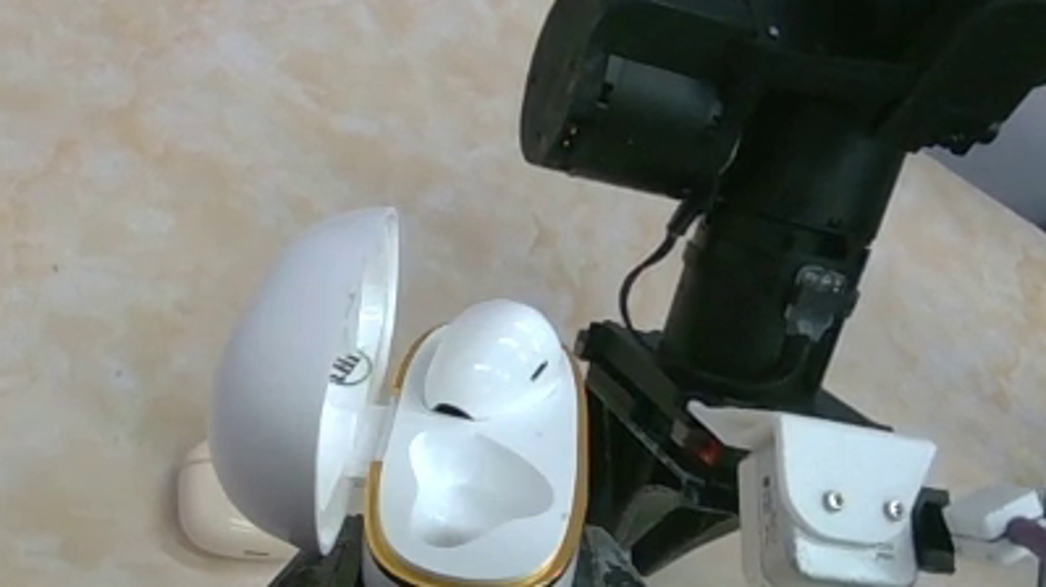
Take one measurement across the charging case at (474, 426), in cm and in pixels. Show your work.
Physical span ≈ 3.5 cm
Edge pixels: (311, 550), (568, 356)
Apparent span = √((568 − 311)² + (550 − 356)²) = 322 px
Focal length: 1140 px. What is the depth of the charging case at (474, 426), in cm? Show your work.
Distance = focal length × physical span / apparent span = 1140 × 3.5 / 322 = 12.4 cm
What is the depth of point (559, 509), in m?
0.115
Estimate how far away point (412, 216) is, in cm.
54.6
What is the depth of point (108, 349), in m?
0.441
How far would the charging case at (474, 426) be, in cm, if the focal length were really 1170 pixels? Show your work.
Distance = focal length × physical span / apparent span = 1170 × 3.5 / 322 = 12.7 cm
